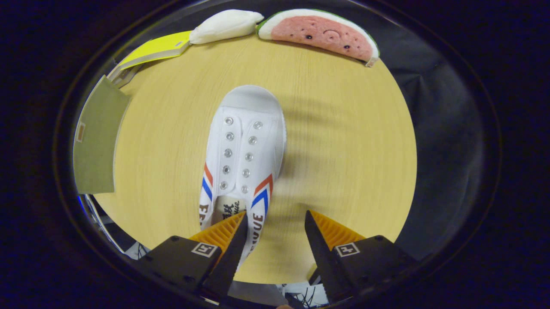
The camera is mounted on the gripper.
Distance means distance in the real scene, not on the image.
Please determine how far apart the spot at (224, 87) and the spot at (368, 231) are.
13.7 inches

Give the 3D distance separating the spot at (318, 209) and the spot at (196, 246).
5.6 inches

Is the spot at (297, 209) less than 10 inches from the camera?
yes

